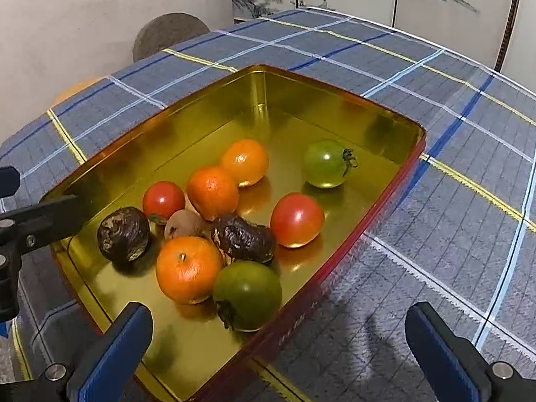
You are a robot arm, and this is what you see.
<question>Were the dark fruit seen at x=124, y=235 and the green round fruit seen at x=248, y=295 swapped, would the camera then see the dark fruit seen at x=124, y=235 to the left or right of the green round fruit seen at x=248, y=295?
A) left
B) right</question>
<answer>B</answer>
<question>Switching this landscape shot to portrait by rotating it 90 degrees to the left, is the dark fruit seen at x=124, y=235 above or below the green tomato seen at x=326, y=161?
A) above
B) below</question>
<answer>B</answer>
